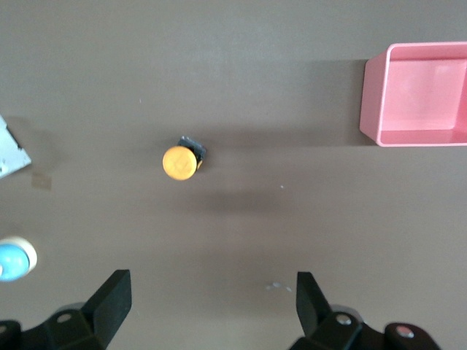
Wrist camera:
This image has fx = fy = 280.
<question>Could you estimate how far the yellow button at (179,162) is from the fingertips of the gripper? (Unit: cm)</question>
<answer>~18.1 centimetres.</answer>
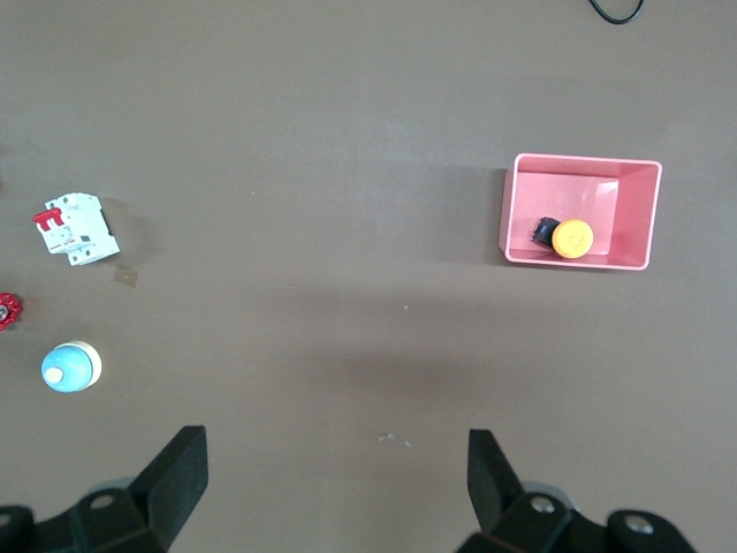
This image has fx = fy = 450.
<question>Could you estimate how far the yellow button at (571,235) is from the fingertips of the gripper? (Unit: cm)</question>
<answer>~36.0 centimetres.</answer>
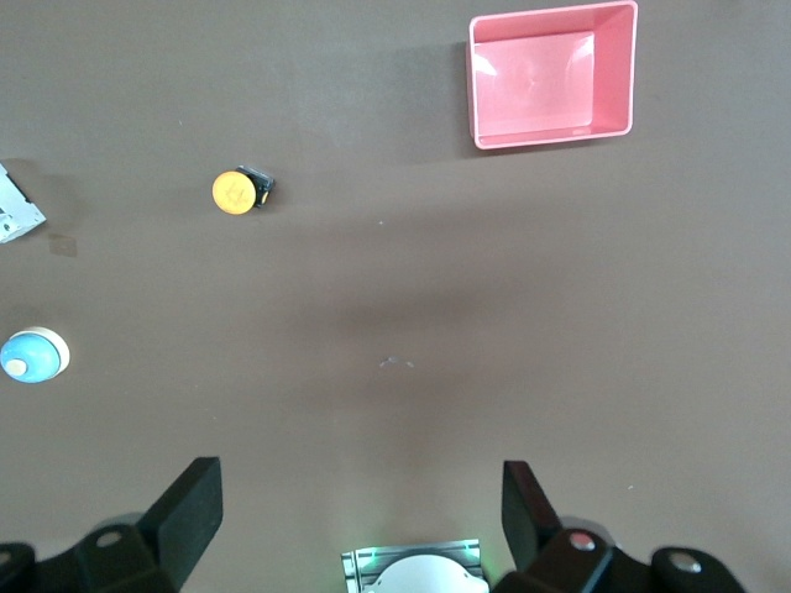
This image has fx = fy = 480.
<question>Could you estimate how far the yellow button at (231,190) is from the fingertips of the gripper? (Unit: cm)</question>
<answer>~34.2 centimetres.</answer>
